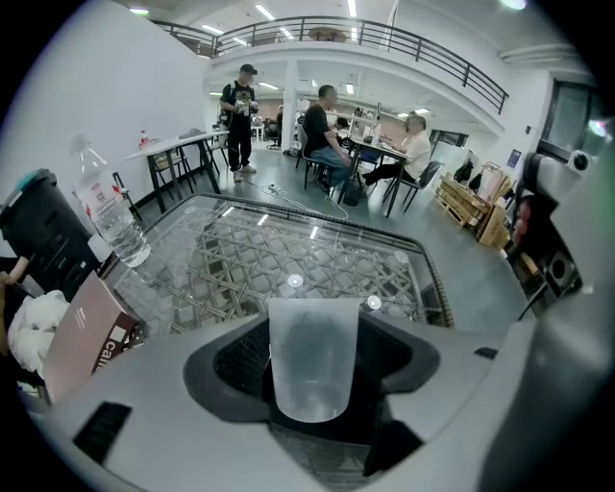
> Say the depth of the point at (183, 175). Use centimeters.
181.8 cm
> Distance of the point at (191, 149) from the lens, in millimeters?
1724 mm
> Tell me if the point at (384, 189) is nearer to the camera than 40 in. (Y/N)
N
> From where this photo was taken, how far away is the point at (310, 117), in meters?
1.250 m
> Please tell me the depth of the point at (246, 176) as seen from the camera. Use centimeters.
211.2 cm
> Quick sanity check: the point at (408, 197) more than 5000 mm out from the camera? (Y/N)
N
